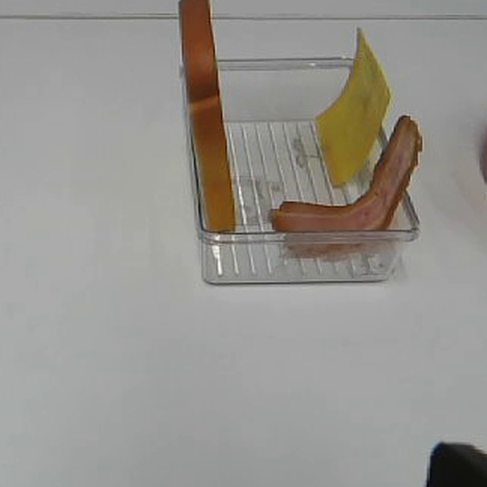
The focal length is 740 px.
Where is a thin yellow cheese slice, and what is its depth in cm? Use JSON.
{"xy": [347, 127], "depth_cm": 54.8}
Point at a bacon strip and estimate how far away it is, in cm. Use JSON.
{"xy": [372, 214], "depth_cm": 49.2}
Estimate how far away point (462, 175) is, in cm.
55.5
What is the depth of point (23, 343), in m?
0.448
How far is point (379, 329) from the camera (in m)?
0.459
